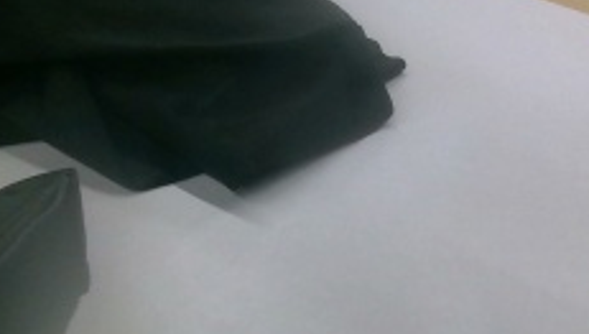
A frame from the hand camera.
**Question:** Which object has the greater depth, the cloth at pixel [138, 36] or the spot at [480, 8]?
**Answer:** The spot at [480, 8].

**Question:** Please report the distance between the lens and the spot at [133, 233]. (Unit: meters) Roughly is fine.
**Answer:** 0.19 m.

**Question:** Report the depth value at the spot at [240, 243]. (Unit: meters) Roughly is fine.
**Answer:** 0.19 m.

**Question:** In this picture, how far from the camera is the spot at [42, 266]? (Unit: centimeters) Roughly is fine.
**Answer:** 8 cm.

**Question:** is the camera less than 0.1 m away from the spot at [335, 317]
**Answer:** No.

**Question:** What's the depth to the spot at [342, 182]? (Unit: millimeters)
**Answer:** 223 mm.

